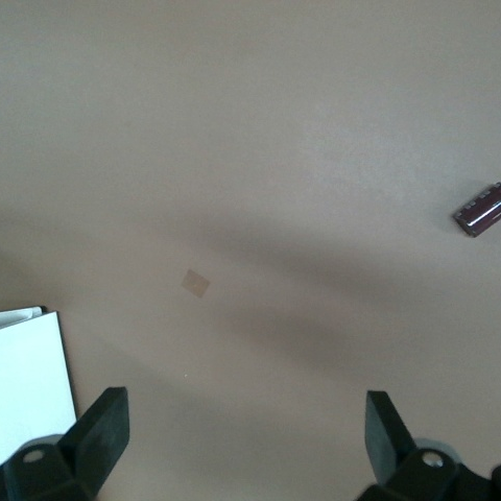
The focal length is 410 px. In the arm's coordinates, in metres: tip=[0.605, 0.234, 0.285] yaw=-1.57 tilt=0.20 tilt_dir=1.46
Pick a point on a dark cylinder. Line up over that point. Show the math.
Dark cylinder: pixel (485, 210)
Spot straight below the gripper: (315, 281)
Offset right in the picture ~ 0.164 m
Offset up in the picture ~ 0.076 m
Picture right, in the arm's axes = (cos(yaw), sin(yaw)) = (cos(-1.57), sin(-1.57)) = (0.001, -1.000)
Picture up, in the arm's axes = (-sin(yaw), cos(yaw)) = (1.000, 0.001)
Move = offset right * picture right + offset up * picture up = 0.164 * (0.001, -1.000) + 0.076 * (1.000, 0.001) = (0.076, -0.164) m
Goal = tip + move = (0.605, 0.234) + (0.076, -0.164) = (0.681, 0.070) m
Distance to move = sqrt(0.076**2 + (-0.164)**2) = 0.181 m
Already lined up (within 0.02 m)? 0.181 >= 0.02, so no
